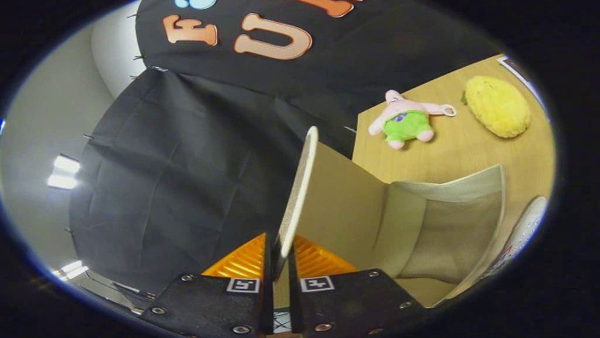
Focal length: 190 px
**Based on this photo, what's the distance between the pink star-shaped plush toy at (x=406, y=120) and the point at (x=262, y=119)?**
They're about 71 centimetres apart.

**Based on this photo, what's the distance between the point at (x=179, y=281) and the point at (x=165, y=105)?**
They're about 96 centimetres apart.

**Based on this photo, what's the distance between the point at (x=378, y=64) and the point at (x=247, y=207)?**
They're about 89 centimetres apart.

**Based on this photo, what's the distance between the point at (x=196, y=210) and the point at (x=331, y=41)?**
They're about 94 centimetres apart.

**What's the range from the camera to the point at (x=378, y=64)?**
Estimated at 57 centimetres.

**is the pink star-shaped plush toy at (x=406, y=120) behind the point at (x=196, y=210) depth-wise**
No

